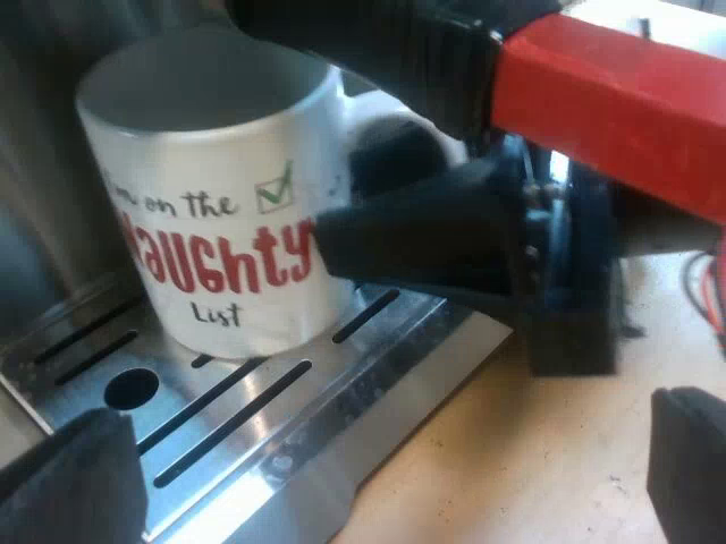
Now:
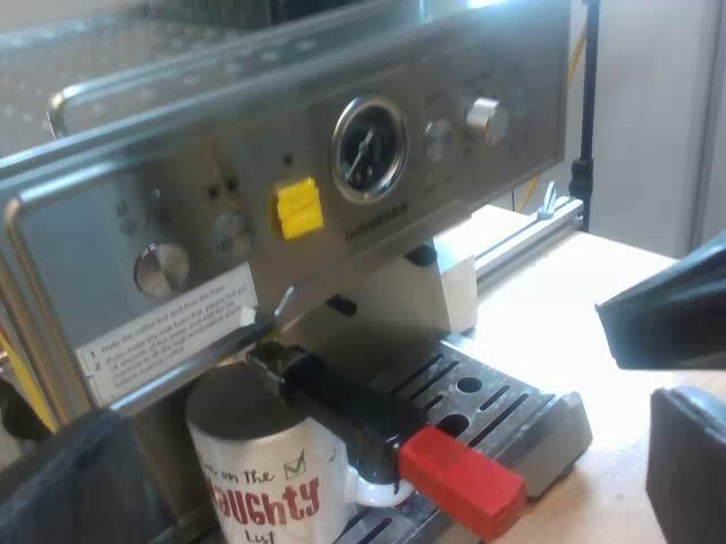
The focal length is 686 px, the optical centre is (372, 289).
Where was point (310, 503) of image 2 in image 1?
[297, 261]
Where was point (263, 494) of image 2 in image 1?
[221, 239]
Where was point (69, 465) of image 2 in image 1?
on the gripper
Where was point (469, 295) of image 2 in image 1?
hidden
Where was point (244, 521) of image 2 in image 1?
[188, 288]
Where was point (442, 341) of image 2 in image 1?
hidden
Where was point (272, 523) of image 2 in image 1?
[236, 289]
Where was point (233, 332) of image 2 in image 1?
out of view
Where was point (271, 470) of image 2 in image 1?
[234, 195]
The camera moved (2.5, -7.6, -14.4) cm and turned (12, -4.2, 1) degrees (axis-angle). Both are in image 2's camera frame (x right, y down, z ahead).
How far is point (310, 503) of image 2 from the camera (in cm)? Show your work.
In image 1: (297, 261)
Lens distortion: small
Corrected for the turn = (297, 261) rotated by (-12, 4.2, -1) degrees = (348, 407)
Parallax in y = 407 - 503 = -96 px
Pixels from centre = 407 - 289 = 118 px
Depth = (focal length × move down - pixels from centre × move ahead) / parallax = (686 × (-7.6) - 118 × (-14.4)) / (-96) = (-5213.6 - (-1699.2)) / (-96) = -3514.4 / (-96) = 36.6 cm
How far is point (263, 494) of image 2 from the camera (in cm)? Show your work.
In image 1: (221, 239)
Lens distortion: small
Corrected for the turn = (221, 239) rotated by (-12, 4.2, -1) degrees = (273, 385)
Parallax in y = 385 - 494 = -109 px
Pixels from centre = 385 - 289 = 96 px
Depth = (focal length × move down - pixels from centre × move ahead) / parallax = (686 × (-7.6) - 96 × (-14.4)) / (-109) = (-5213.6 - (-1382.4)) / (-109) = -3831.2 / (-109) = 35.1 cm
